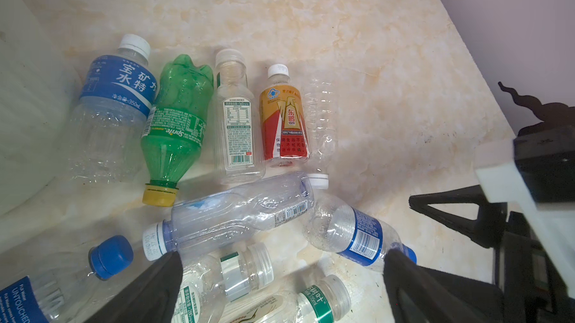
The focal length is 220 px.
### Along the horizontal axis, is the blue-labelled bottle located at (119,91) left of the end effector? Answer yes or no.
Yes

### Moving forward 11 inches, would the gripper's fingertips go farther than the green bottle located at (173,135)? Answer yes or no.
Yes

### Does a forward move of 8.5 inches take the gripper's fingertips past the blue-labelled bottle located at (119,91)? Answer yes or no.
Yes

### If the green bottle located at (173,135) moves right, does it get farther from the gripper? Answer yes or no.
No

